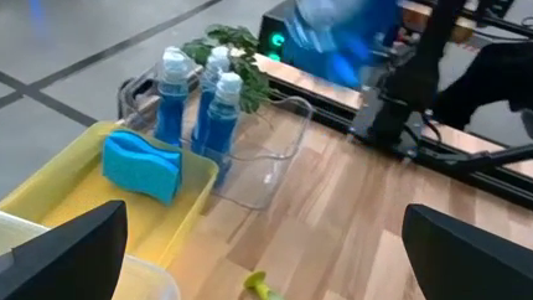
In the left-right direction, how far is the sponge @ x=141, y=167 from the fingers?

Best guess: 13.6 centimetres left.

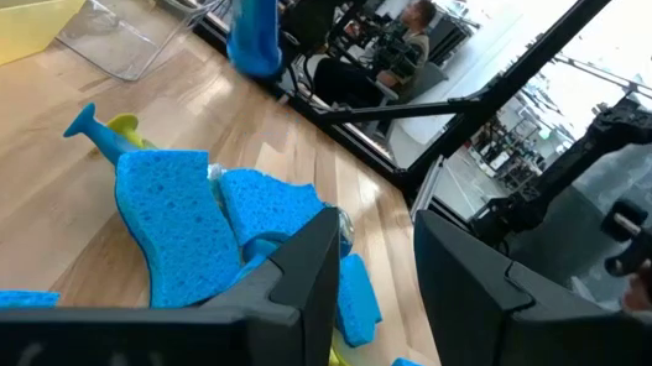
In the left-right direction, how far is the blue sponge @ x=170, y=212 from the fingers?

Best guess: 12.7 centimetres left.

